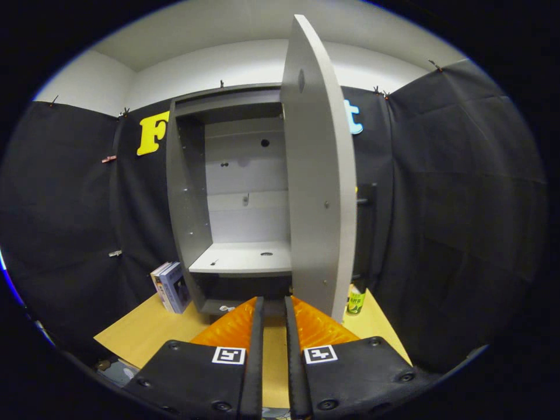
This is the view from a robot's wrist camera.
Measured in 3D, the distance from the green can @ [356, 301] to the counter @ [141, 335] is 88.8 centimetres.
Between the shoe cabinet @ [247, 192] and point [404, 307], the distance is 122.9 centimetres.
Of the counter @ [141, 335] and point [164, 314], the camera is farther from point [164, 314].
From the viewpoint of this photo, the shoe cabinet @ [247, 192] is 77.4 centimetres away.
